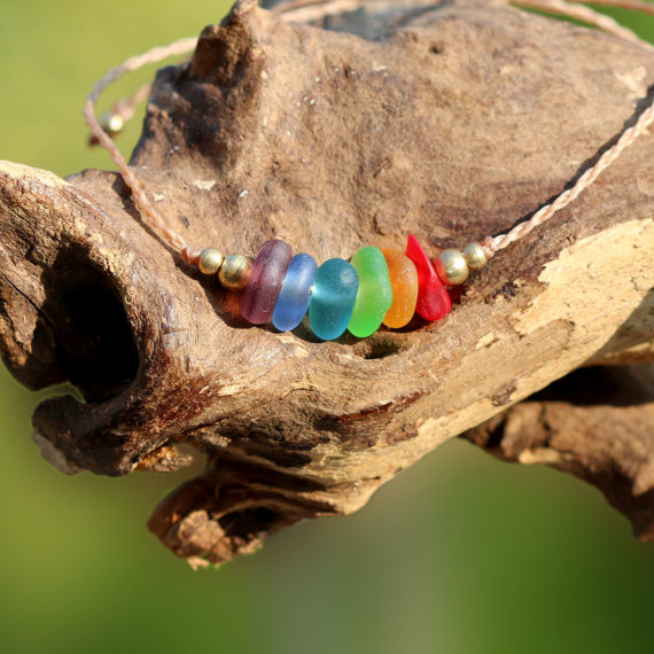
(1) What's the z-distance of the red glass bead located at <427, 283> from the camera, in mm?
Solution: 160mm
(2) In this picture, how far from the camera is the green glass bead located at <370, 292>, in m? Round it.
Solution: 0.16m
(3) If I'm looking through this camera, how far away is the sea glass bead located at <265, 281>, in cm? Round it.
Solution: 16cm
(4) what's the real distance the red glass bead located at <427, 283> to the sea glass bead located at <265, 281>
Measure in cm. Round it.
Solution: 2cm
